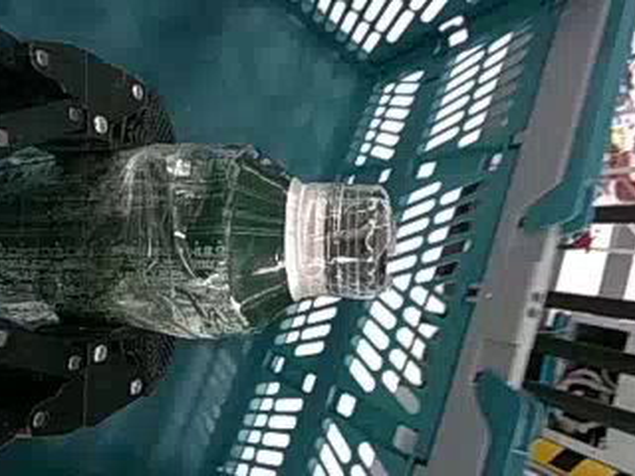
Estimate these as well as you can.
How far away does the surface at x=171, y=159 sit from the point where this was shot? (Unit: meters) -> Approx. 0.152 m
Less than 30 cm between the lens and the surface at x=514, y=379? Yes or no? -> Yes
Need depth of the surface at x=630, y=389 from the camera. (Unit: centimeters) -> Approx. 155.2 cm
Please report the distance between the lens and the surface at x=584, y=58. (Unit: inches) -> Approx. 9.2 in
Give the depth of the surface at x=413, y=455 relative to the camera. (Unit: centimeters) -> Approx. 22.1 cm
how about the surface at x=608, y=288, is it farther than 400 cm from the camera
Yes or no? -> No
